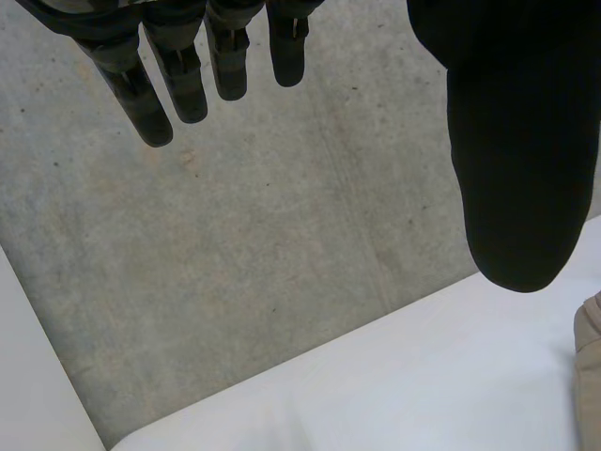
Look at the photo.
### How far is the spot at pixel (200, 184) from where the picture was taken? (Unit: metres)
About 0.636 m from the camera.

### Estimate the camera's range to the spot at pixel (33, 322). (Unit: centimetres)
It's 57.7 cm away.

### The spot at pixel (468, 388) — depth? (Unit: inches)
About 19.2 in.

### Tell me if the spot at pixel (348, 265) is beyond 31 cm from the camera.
yes

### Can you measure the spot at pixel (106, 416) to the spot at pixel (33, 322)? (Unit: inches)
Looks like 8.1 in.

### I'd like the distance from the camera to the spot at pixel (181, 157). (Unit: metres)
0.626 m.

